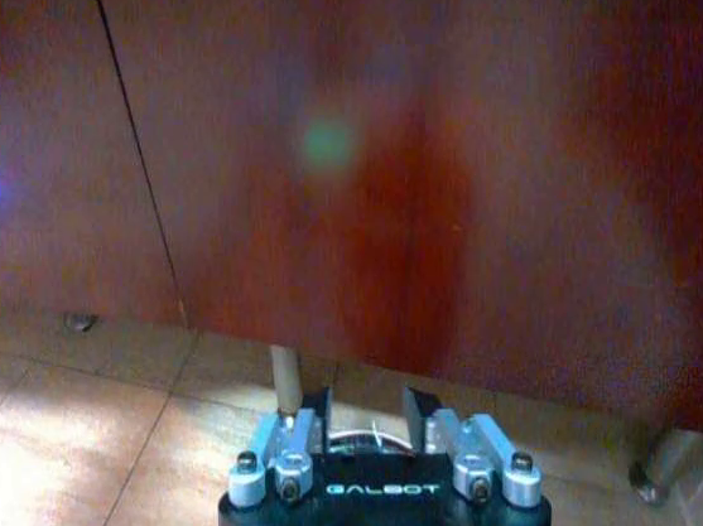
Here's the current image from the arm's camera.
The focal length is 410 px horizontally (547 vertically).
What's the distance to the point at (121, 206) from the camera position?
524 millimetres
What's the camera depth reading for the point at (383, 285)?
501 millimetres
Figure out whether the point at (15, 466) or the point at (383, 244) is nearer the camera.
the point at (383, 244)
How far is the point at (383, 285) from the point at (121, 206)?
343 millimetres
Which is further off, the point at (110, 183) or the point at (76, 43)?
the point at (110, 183)
